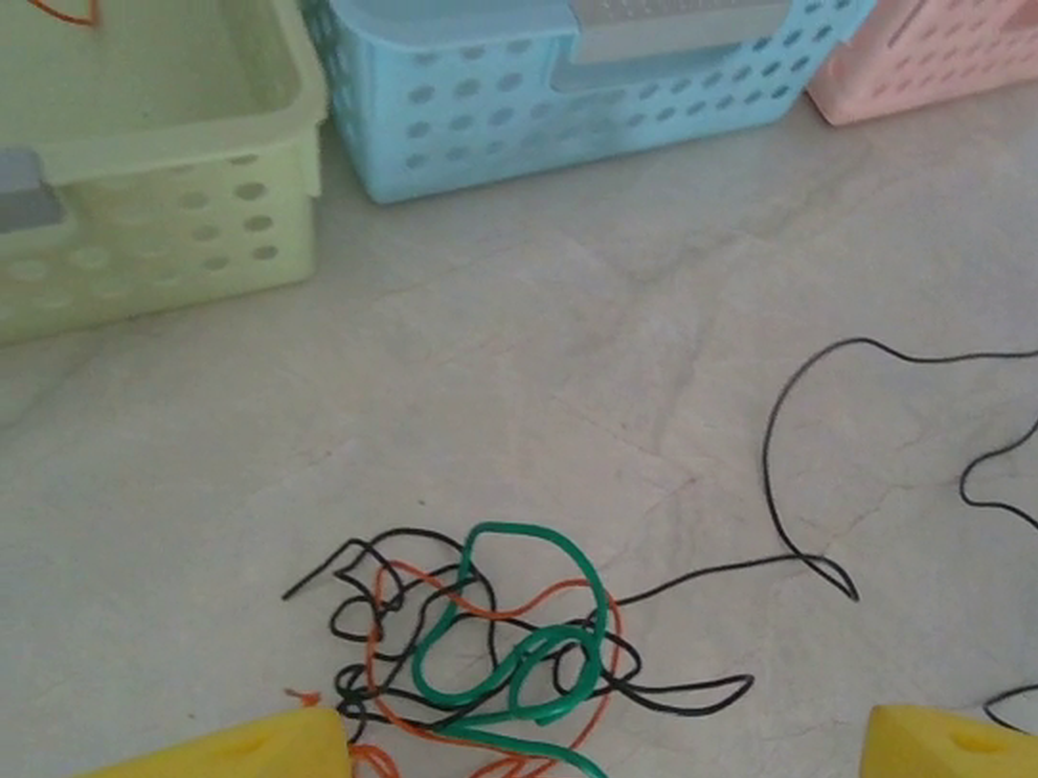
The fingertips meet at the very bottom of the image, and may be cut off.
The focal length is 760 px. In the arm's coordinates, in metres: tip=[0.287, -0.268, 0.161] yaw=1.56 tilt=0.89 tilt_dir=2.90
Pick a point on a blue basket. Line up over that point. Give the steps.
Blue basket: at (458, 94)
Where the gripper would land: (469, 769)
Offset right in the picture ≈ -0.023 m
Offset up in the picture ≈ 0.191 m
Picture right, in the arm's axes = (cos(yaw), sin(yaw)) = (cos(1.56), sin(1.56)) = (0.011, 1.000)
Picture up, in the arm's axes = (-sin(yaw), cos(yaw)) = (-1.000, 0.011)
Move = offset right * picture right + offset up * picture up = -0.023 * (0.011, 1.000) + 0.191 * (-1.000, 0.011) = (-0.191, -0.021) m
New position = tip + move = (0.287, -0.268) + (-0.191, -0.021) = (0.096, -0.289) m
Distance to move = sqrt((-0.191)^2 + (-0.021)^2) = 0.192 m
Lined up before the move (within 0.02 m)? 0.192 >= 0.02, so no
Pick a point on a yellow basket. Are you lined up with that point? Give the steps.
Yellow basket: at (159, 138)
Where the gripper would land: (469, 769)
Offset right in the picture ≈ -0.089 m
Offset up in the picture ≈ 0.130 m
Picture right, in the arm's axes = (cos(yaw), sin(yaw)) = (cos(1.56), sin(1.56)) = (0.011, 1.000)
Picture up, in the arm's axes = (-sin(yaw), cos(yaw)) = (-1.000, 0.011)
Move = offset right * picture right + offset up * picture up = -0.089 * (0.011, 1.000) + 0.130 * (-1.000, 0.011) = (-0.131, -0.088) m
New position = tip + move = (0.287, -0.268) + (-0.131, -0.088) = (0.156, -0.356) m
Distance to move = sqrt((-0.131)^2 + (-0.088)^2) = 0.158 m
Lined up (within 0.02 m)? 0.158 >= 0.02, so no
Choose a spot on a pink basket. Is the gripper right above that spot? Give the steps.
Pink basket: at (922, 52)
Where the gripper would land: (469, 769)
Offset right in the picture ≈ 0.163 m
Offset up in the picture ≈ 0.277 m
Picture right, in the arm's axes = (cos(yaw), sin(yaw)) = (cos(1.56), sin(1.56)) = (0.011, 1.000)
Picture up, in the arm's axes = (-sin(yaw), cos(yaw)) = (-1.000, 0.011)
Move = offset right * picture right + offset up * picture up = 0.163 * (0.011, 1.000) + 0.277 * (-1.000, 0.011) = (-0.275, 0.166) m
New position = tip + move = (0.287, -0.268) + (-0.275, 0.166) = (0.012, -0.102) m
Distance to move = sqrt((-0.275)^2 + 0.166^2) = 0.321 m
Lined up (within 0.02 m)? 0.321 >= 0.02, so no
